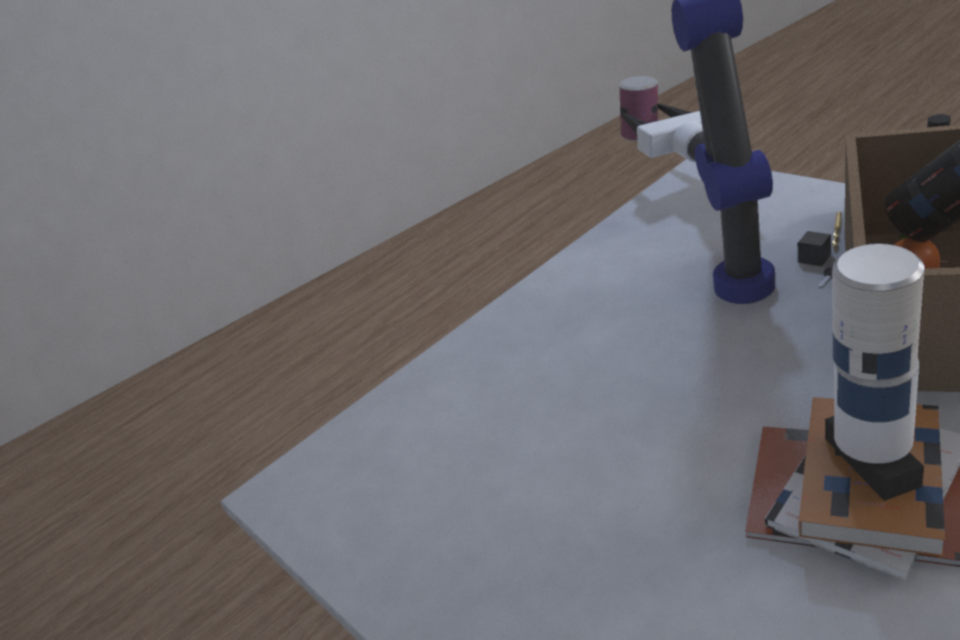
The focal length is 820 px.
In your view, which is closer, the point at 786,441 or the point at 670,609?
the point at 670,609

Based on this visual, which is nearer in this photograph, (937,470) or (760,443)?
(937,470)

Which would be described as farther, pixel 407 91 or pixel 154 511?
pixel 407 91

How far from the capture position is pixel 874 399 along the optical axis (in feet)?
2.569

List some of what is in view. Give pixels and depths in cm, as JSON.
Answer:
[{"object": "block", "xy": [814, 248], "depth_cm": 125.0}]

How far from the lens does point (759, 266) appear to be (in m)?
1.221

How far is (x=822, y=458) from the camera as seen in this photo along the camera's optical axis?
0.896 metres

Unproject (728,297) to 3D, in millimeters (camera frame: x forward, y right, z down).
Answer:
(1233, 372, -34)

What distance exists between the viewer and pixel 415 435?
1.163 m

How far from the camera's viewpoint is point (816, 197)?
142.9 centimetres

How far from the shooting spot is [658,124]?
4.881ft

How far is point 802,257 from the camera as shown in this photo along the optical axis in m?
1.273

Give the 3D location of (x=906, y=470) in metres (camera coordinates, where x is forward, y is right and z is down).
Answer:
(0.818, 0.424, 0.150)

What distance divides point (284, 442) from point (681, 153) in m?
1.689

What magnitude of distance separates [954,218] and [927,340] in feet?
0.712

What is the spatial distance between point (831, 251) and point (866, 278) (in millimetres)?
594

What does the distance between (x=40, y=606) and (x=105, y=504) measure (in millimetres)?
374

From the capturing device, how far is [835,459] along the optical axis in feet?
2.922
